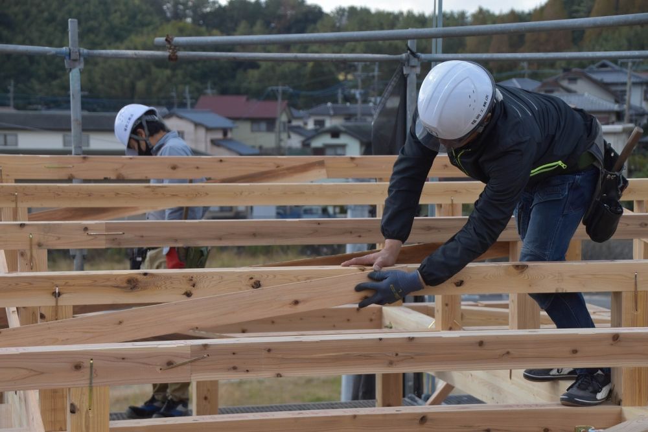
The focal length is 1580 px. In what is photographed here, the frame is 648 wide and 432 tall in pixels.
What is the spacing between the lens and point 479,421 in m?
6.34

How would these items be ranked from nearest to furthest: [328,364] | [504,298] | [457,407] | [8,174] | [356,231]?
[328,364] < [457,407] < [356,231] < [8,174] < [504,298]

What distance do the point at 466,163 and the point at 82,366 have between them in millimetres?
2415

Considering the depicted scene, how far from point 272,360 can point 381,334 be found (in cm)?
51

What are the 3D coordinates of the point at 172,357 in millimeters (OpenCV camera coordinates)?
(-485, 451, 5039)

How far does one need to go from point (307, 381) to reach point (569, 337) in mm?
33747

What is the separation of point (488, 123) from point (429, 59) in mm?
7713

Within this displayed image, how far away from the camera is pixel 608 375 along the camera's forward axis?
7035mm

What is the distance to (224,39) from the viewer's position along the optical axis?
1252 centimetres

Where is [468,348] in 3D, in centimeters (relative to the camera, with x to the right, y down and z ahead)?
(52, 47, 562)

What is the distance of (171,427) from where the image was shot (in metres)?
6.03

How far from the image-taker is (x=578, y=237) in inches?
344

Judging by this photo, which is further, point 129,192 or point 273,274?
point 129,192

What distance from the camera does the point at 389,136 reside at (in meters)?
15.0

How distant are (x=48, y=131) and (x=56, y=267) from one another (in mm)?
16072

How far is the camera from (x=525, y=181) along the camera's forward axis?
6.24 m

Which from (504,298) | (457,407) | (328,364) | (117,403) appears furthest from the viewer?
(504,298)

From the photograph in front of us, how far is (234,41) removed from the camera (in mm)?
12750

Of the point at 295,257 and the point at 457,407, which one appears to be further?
the point at 295,257

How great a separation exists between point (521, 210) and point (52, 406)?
105 inches

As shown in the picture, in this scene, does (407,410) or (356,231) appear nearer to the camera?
(407,410)

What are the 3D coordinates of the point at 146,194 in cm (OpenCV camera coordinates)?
(-108, -13, 960)

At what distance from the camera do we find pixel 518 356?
5.73 m
